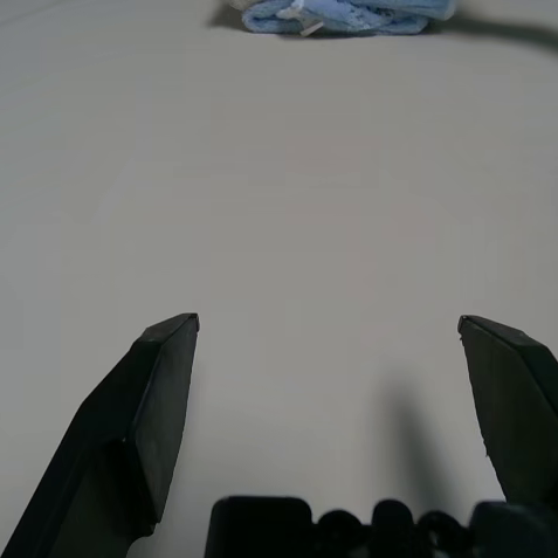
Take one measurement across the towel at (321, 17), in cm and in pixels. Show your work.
Physical size ≈ 19.3 cm
Endpoints: (242, 17), (449, 17)
Size in pixels = 449 − 242 = 207 px
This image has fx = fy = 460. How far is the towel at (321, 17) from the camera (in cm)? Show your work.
Depth = focal length × physical size / size in pixels = 460 × 19.3 / 207 = 42.9 cm
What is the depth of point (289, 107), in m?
0.322
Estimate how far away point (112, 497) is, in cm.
7.5
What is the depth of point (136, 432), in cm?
7.5
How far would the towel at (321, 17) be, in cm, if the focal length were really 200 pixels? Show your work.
Depth = focal length × physical size / size in pixels = 200 × 19.3 / 207 = 18.6 cm
